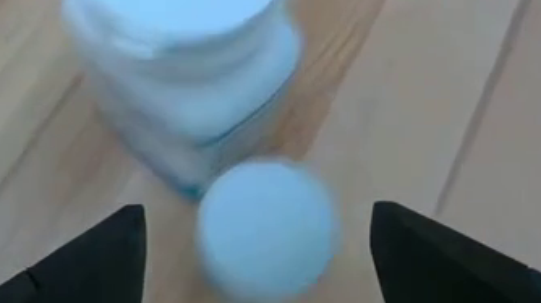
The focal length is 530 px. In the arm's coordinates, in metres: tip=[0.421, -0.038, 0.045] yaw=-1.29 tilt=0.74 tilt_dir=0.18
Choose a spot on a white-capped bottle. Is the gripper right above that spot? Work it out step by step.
White-capped bottle: pixel (178, 18)
Spot straight below the gripper: (257, 227)
Error right in the image ≈ -0.018 m
Error up in the image ≈ 0.027 m
Image right, in the arm's axes = (cos(yaw), sin(yaw)) = (cos(-1.29), sin(-1.29)) = (0.277, -0.961)
Image up, in the arm's axes = (-sin(yaw), cos(yaw)) = (0.961, 0.277)
Move = error right × image right + error up × image up = -0.018 × (0.277, -0.961) + 0.027 × (0.961, 0.277) = (0.021, 0.025) m
Goal = tip + move = (0.421, -0.038) + (0.021, 0.025) = (0.442, -0.013) m
Length of the move = √(0.021² + 0.025²) = 0.033 m
Lined up (within 0.02 m)? 0.033 ≥ 0.02, so no
